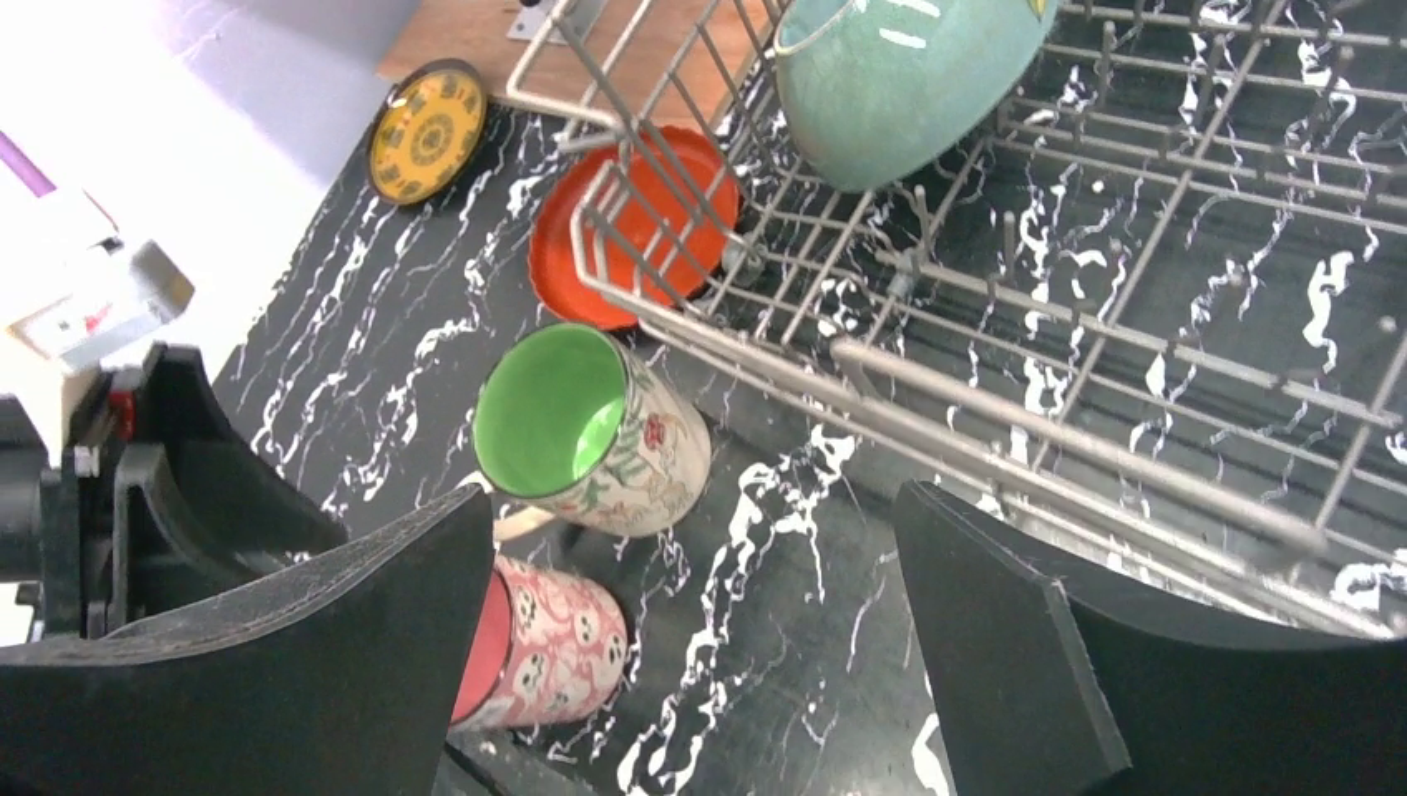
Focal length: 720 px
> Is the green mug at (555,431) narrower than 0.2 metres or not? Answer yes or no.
Yes.
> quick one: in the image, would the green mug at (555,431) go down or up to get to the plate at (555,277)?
Up.
